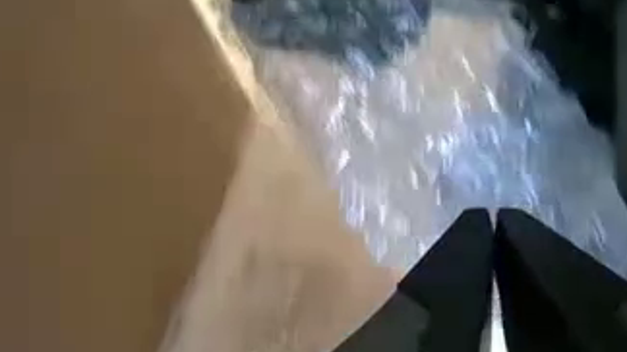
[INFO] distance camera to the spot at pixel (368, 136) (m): 0.125
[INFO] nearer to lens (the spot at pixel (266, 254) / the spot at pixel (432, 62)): spot at pixel (432, 62)
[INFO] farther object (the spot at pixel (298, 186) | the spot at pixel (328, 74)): spot at pixel (298, 186)
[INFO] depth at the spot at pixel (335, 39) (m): 0.120
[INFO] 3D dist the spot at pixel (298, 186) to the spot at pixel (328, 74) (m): 0.186
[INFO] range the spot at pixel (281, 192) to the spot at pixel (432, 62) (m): 0.195
